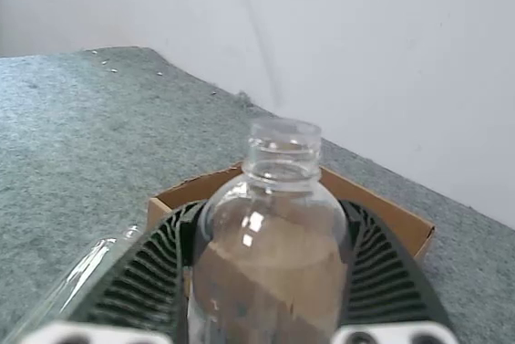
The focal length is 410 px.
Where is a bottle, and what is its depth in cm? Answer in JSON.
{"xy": [272, 241], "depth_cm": 10.3}
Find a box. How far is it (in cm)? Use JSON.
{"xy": [409, 227], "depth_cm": 34.0}
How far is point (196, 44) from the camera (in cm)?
67.8
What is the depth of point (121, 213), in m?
0.348
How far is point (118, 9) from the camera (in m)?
0.781
